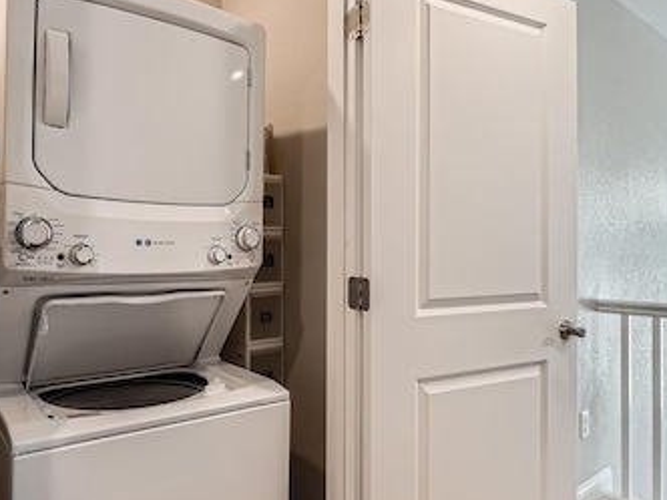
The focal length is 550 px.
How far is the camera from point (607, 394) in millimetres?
2615

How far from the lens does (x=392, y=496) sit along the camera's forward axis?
147cm

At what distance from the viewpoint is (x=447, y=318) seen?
5.14 ft

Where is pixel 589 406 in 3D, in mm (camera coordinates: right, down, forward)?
(1127, 694, 2490)

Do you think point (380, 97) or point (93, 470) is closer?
point (93, 470)

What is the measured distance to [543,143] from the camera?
177 cm

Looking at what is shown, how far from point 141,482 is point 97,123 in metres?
0.82

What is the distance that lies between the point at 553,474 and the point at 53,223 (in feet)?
5.44

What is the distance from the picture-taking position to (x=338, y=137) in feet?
4.89

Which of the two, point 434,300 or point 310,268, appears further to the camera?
point 310,268

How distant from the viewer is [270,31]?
208 cm

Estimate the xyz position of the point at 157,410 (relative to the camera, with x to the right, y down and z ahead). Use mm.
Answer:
(-403, 365, 1224)

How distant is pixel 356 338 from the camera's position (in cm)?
146

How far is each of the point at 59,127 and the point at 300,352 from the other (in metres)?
1.10

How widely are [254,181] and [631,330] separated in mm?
2196

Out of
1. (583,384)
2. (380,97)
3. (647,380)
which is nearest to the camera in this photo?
(380,97)

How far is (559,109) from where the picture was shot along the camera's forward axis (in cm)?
181

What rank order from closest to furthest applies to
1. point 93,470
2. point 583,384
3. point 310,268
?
1. point 93,470
2. point 310,268
3. point 583,384

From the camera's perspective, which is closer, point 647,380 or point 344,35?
point 344,35

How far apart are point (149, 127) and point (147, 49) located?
0.19m

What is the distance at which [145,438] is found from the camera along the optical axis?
1176mm

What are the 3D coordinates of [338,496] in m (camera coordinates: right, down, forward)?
(0.01, 0.68, 1.50)

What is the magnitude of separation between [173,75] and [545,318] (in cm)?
134
